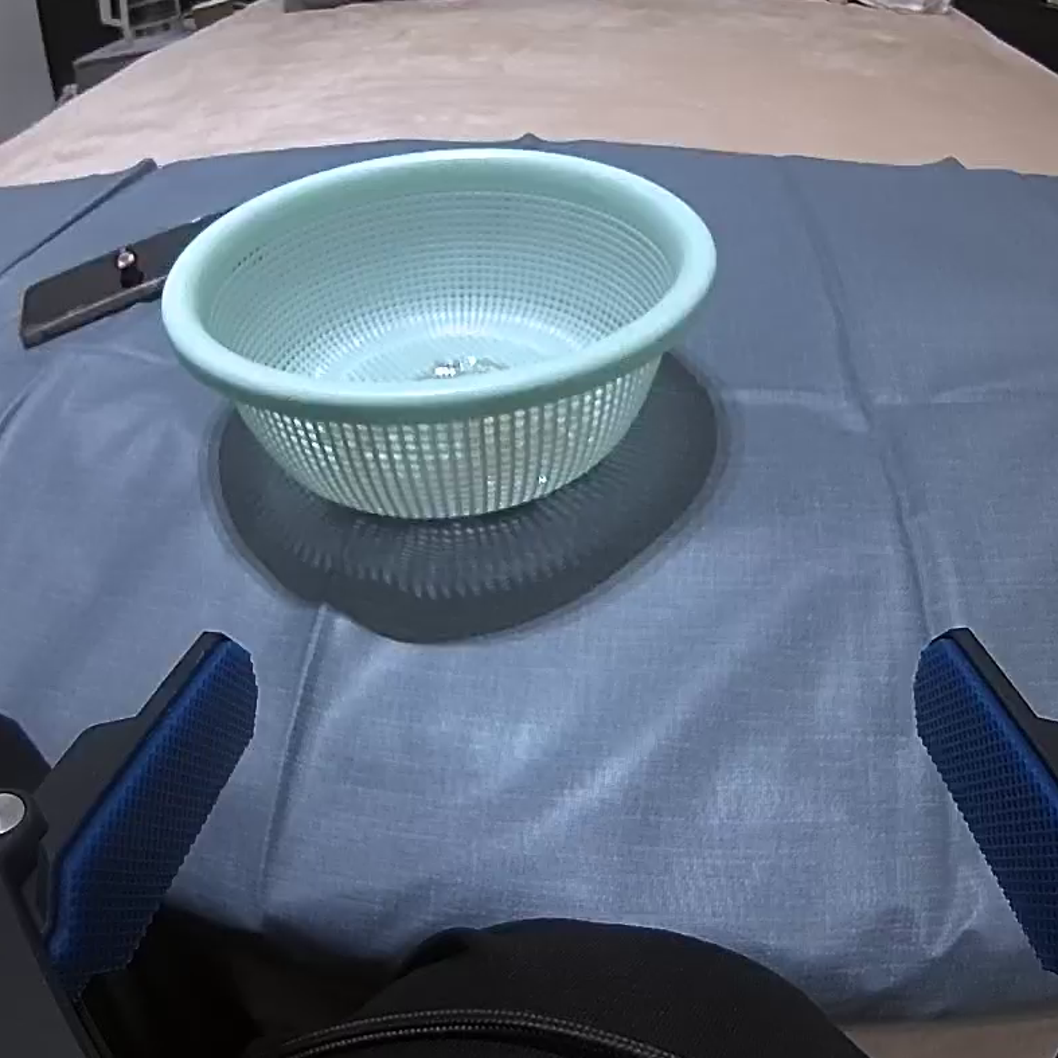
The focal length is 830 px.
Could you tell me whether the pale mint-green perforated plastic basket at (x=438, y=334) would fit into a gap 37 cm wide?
Yep
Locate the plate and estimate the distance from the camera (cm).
There isn't a plate in this view.
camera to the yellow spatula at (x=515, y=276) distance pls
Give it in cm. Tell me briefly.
I can't find the yellow spatula in this picture.
